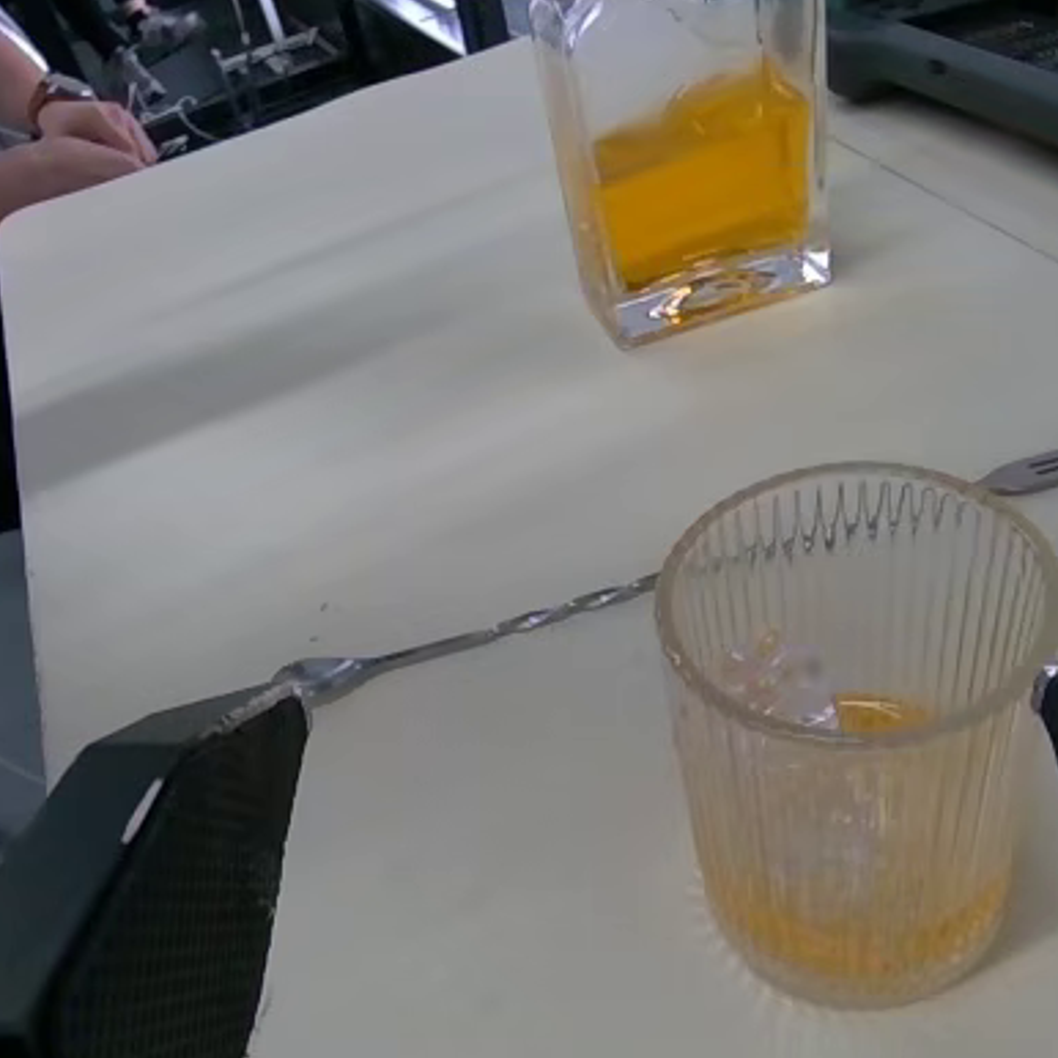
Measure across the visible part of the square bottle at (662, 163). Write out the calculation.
Actual size ≈ 9.5 cm
Opposite edges: (560, 168), (823, 157)
Apparent size = √((823 - 560)² + (168 - 157)²) = 263 px
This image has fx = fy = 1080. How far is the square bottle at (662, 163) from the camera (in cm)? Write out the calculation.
Depth = focal length · actual size / apparent size = 1080 · 9.5 / 263 = 39.0 cm
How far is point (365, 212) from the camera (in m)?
0.53
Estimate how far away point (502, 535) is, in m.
0.35
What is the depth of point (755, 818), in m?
0.19
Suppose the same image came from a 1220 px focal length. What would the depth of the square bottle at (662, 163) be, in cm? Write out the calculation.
Depth = focal length · actual size / apparent size = 1220 · 9.5 / 263 = 44.1 cm
